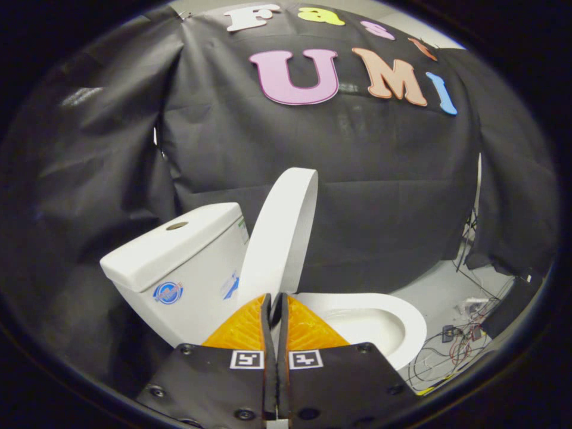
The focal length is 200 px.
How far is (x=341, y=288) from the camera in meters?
0.783

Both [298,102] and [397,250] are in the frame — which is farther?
[397,250]

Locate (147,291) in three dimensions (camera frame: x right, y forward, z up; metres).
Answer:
(-0.173, 0.180, -0.108)

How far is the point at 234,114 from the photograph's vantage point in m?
0.554

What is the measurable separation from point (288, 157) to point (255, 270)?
53.9cm

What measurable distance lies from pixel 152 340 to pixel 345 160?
856mm

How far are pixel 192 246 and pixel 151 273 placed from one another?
0.090 meters

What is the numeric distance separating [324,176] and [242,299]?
0.562m

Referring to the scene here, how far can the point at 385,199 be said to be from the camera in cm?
65.3

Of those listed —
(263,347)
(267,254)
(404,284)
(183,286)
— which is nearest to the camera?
(263,347)

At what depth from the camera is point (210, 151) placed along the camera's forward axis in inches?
22.78

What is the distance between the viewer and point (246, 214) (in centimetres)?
65.9

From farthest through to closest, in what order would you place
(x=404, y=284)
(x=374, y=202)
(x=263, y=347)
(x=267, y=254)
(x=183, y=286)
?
(x=404, y=284)
(x=374, y=202)
(x=183, y=286)
(x=267, y=254)
(x=263, y=347)

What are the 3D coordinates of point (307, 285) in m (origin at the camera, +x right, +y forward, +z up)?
(0.091, 0.768, -0.342)

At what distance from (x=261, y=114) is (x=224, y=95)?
0.163m

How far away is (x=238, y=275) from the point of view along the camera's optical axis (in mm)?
398

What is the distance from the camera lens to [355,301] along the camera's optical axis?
427 mm

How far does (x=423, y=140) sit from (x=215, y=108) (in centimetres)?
78.7

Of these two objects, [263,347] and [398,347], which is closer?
[263,347]

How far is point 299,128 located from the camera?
575 mm

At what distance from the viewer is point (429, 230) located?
2.340 ft

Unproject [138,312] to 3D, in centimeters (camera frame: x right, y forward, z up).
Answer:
(-25.5, 22.2, -19.2)

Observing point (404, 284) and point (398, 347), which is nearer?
point (398, 347)
